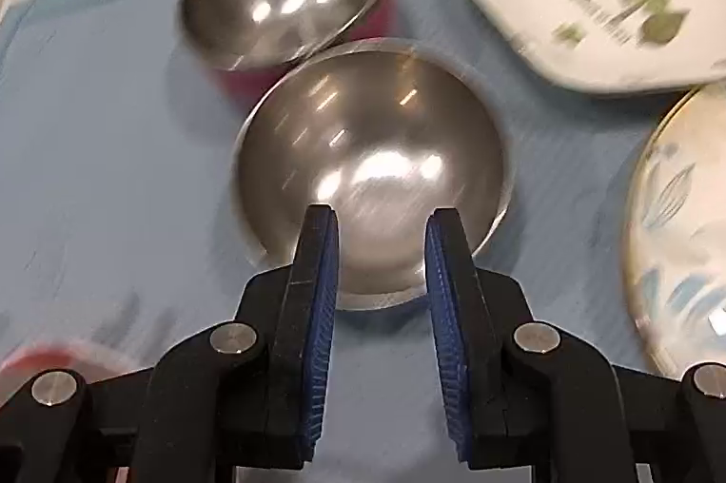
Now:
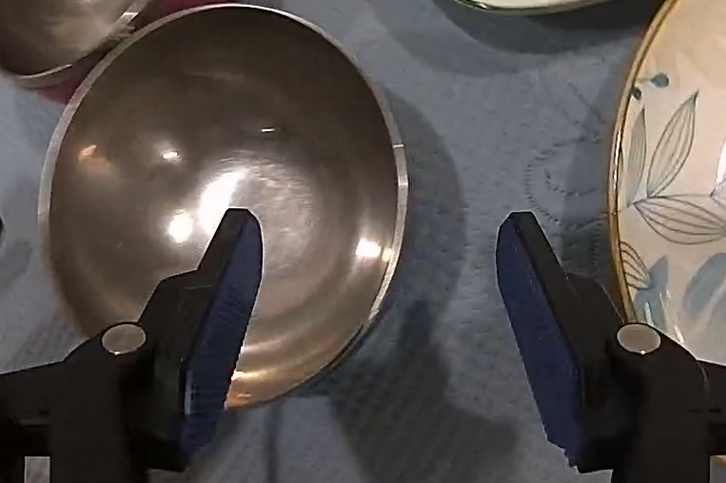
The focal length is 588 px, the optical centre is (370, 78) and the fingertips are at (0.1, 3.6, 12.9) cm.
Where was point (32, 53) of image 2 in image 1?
[220, 49]
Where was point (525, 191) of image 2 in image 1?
[570, 216]
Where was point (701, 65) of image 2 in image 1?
[698, 147]
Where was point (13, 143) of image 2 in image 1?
[155, 112]
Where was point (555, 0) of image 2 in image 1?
[607, 87]
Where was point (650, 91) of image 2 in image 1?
[660, 159]
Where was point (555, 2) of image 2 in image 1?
[607, 89]
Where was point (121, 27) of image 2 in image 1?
[310, 47]
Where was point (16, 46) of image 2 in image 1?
[210, 41]
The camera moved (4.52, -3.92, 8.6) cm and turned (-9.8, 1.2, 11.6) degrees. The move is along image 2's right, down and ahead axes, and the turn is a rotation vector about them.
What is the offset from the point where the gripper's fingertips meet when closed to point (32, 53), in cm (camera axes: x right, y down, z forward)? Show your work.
Match in image 1: (220, 49)
Lens distortion: too large to triangulate
Depth by eye: about 21.8 cm
Right of the camera: about -14.2 cm
Down from the camera: about -1.0 cm
From the fingertips = (right, down, depth) - fingertips = (-14.2, -1.0, 21.8) - (0.1, 3.6, 12.9) = (-14.3, -4.6, 8.9) cm
Is that point where the fingertips would close? no
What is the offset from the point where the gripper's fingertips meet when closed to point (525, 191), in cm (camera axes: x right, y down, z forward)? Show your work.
Match in image 1: (570, 216)
Lens distortion: significant, but it mostly cancels in the depth
Corrected for the turn = (570, 216) rotated by (9.8, -1.2, -11.6) degrees = (566, 73)
Shift in y = 73 - 191 = -118 px
Pixels from centre = 73 - 78 = -5 px
Depth = (focal length * move down - pixels from centre * move ahead) / shift = (588 * (-3.92) - (-5) * 8.6) / (-118) = (-2304.96 - (-43)) / (-118) = -2261.96 / (-118) = 19.2 cm
Right of the camera: about 5.3 cm
Down from the camera: about 3.8 cm
From the fingertips = (right, down, depth) - fingertips = (5.3, 3.8, 19.2) - (0.1, 3.6, 12.9) = (5.2, 0.2, 6.3) cm
Is that point where the fingertips would close? no
